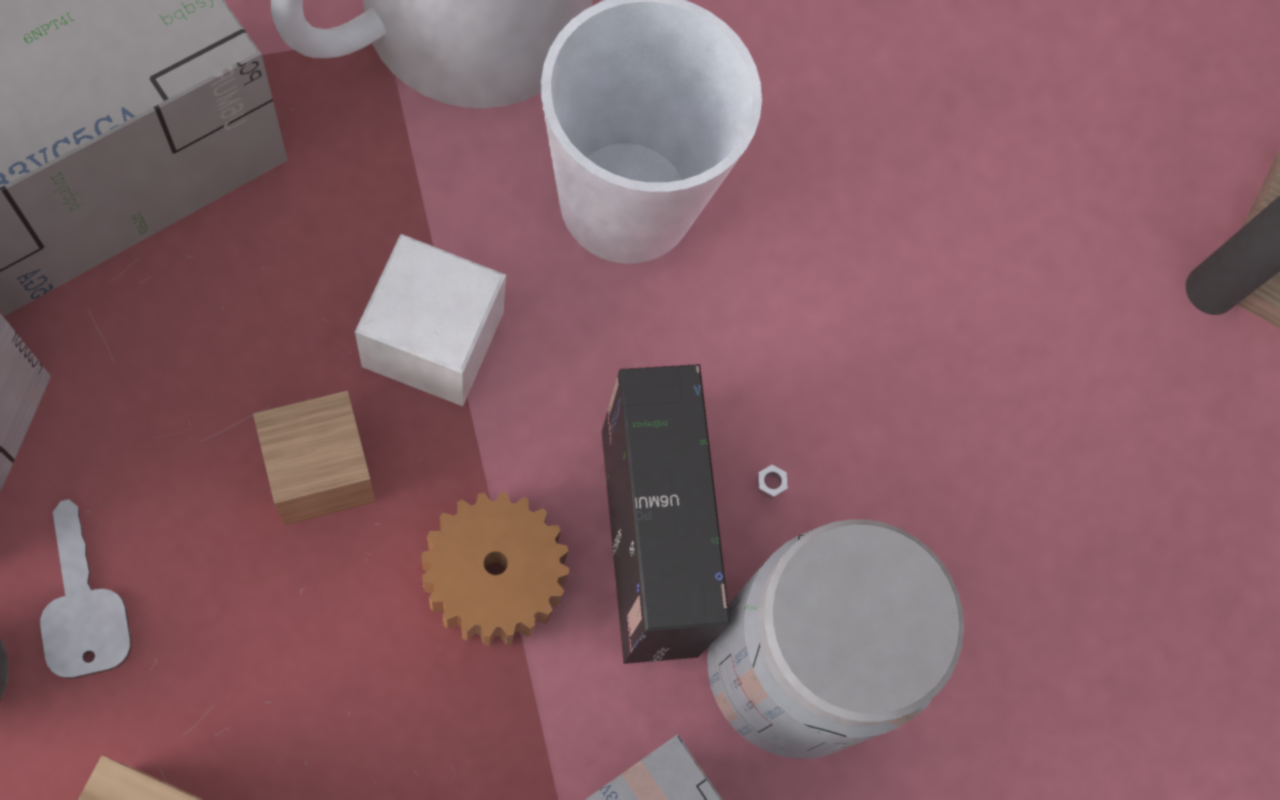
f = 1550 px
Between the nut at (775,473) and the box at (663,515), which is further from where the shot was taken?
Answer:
The nut.
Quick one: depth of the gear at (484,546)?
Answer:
Approximately 19.5 inches.
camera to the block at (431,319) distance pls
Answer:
Approximately 19.6 inches.
